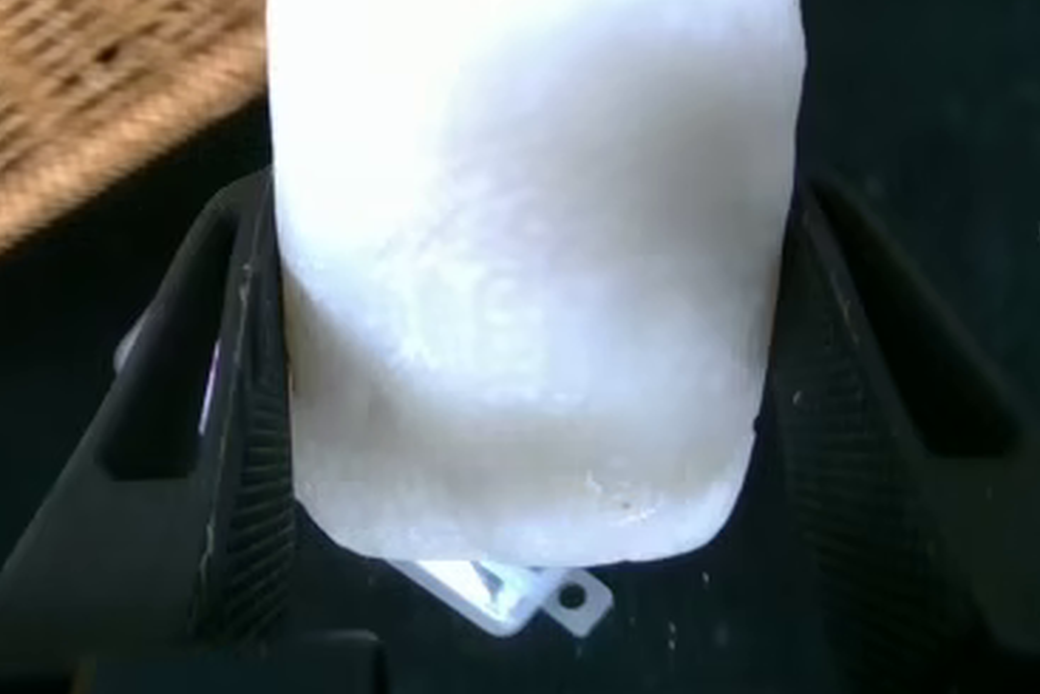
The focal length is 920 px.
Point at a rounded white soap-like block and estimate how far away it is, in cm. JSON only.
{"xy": [537, 49], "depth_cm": 9.9}
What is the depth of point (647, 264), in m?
0.106
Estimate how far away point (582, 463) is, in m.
0.114
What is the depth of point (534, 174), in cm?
10.3
